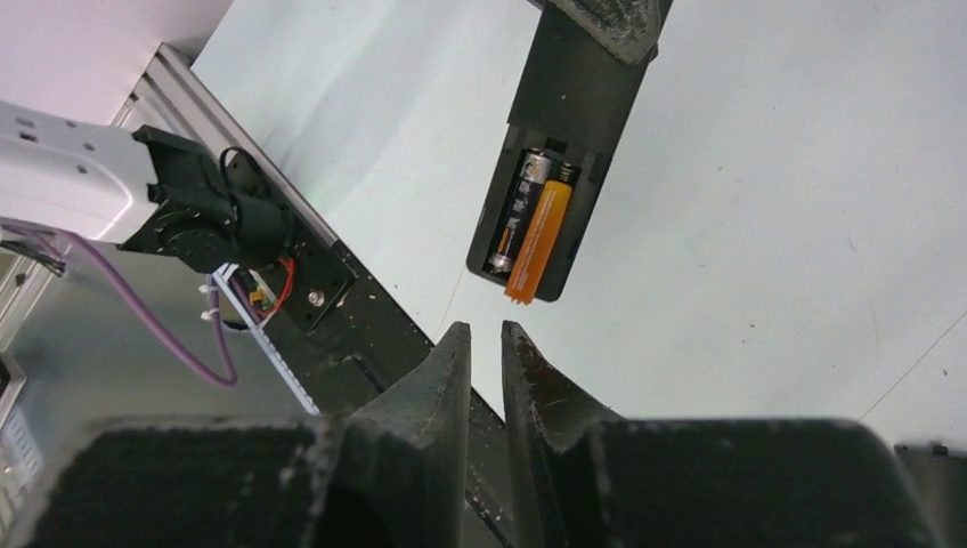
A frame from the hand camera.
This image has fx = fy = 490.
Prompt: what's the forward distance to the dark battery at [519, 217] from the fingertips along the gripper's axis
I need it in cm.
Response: About 4.5 cm along the axis.

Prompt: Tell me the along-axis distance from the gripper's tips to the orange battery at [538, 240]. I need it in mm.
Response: Roughly 35 mm.

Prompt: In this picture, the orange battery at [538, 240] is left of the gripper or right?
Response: Right, that's it.

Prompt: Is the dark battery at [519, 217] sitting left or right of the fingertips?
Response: Confirmed: right.

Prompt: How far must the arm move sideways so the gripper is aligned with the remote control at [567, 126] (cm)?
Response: It comes to 2.6 cm to the right.

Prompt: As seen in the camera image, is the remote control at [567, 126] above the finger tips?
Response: Yes.

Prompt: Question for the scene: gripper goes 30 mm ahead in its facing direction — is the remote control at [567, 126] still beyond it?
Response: yes

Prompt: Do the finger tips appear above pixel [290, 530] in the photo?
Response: Yes.

